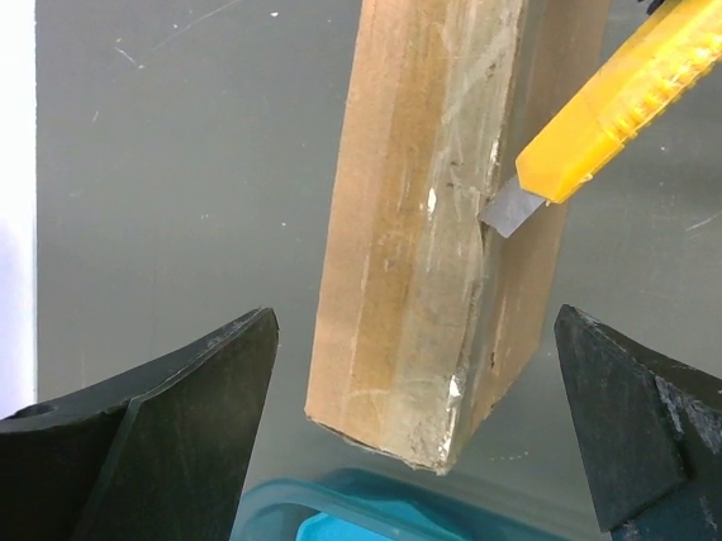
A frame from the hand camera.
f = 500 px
**Could you tell me how far to the left or right the yellow utility knife near (701, 23) is from the fingers (metres)? A rough figure will do. Tell me briefly.**
Probably 0.06m to the right.

**how far do the fingers have to go forward to get to the yellow utility knife near (701, 23)
Measure in metres. A rough figure will do. Tell me briefly.**
Approx. 0.03m.

